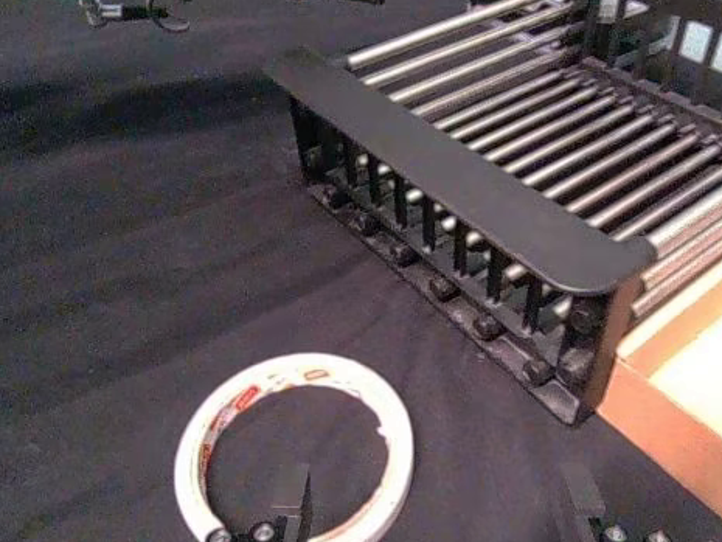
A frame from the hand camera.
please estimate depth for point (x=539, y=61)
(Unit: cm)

42.2 cm

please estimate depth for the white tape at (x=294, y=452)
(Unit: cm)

24.7 cm

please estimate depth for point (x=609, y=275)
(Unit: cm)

18.1 cm

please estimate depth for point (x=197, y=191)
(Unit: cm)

39.0 cm

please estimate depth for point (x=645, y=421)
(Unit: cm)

21.9 cm

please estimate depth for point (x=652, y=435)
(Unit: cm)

21.9 cm

